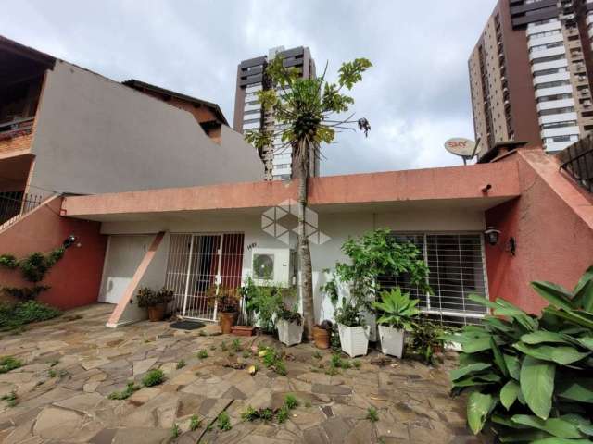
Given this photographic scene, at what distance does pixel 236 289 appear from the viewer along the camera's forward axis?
655 centimetres

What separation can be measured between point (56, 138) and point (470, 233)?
1264 centimetres

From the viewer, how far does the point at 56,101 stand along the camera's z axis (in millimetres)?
8367

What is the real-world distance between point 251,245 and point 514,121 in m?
47.0

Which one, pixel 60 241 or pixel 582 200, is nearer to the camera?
pixel 582 200

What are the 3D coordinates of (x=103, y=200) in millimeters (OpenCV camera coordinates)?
(-5687, -641, 7266)

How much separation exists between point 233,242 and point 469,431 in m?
6.16

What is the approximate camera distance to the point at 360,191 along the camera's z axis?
502 cm

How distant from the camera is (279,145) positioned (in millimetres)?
5906

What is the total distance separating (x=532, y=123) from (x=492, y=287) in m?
46.0

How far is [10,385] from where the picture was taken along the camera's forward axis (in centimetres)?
360

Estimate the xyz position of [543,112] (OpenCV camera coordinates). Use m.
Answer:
(35.64, -15.85, 35.62)

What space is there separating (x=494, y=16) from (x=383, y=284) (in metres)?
58.3

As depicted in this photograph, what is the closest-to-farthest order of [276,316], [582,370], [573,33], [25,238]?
[582,370], [276,316], [25,238], [573,33]

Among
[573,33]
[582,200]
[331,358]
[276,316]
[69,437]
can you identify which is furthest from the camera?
[573,33]

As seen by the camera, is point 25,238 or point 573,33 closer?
point 25,238

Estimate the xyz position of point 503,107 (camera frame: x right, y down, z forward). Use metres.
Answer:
(32.28, -17.84, 38.47)

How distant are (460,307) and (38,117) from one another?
1310 cm

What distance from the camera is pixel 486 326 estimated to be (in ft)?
10.2

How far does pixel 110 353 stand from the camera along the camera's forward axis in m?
4.74

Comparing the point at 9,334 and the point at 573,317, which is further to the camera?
the point at 9,334

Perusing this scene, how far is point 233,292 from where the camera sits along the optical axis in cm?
648

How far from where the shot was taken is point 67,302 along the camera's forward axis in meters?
7.82
